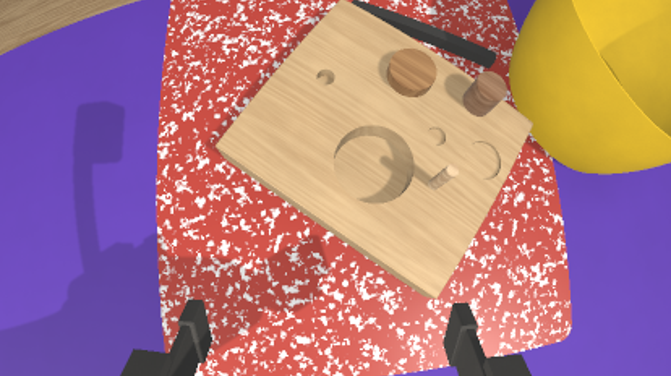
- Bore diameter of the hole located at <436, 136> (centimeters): 1.3
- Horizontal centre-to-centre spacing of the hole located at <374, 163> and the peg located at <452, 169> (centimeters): 4.1
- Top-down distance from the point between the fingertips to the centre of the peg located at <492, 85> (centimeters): 17.6
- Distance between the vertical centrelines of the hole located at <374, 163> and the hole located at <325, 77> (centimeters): 6.8
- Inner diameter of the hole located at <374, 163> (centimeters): 5.2
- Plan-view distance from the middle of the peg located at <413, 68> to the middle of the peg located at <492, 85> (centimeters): 5.1
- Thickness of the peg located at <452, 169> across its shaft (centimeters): 0.7
